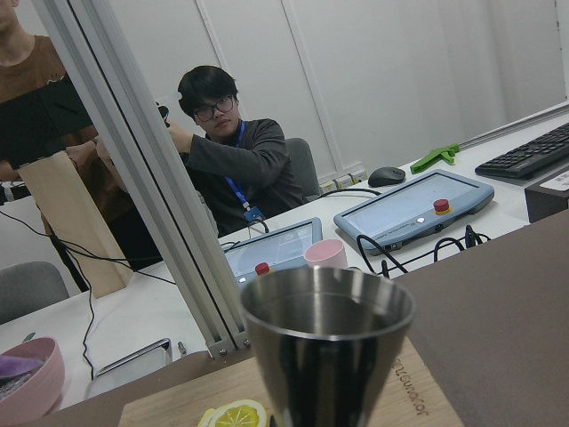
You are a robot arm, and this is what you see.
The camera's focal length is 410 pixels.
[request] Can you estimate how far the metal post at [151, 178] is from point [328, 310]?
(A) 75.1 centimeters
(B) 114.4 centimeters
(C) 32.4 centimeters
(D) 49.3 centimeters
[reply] (C)
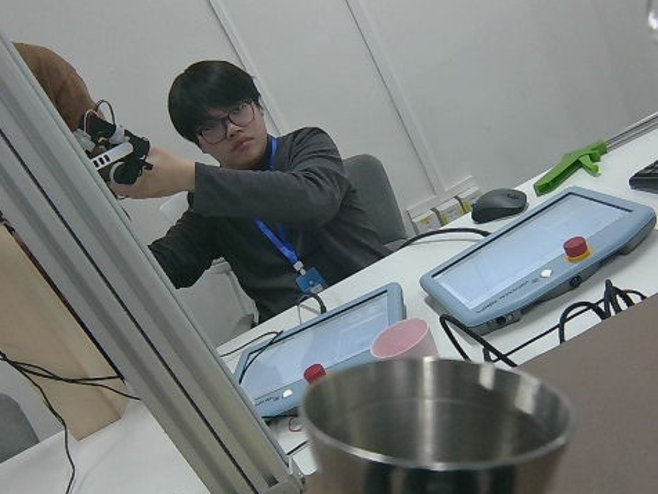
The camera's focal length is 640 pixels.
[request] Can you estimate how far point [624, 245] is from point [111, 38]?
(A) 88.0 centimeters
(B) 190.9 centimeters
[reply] (B)
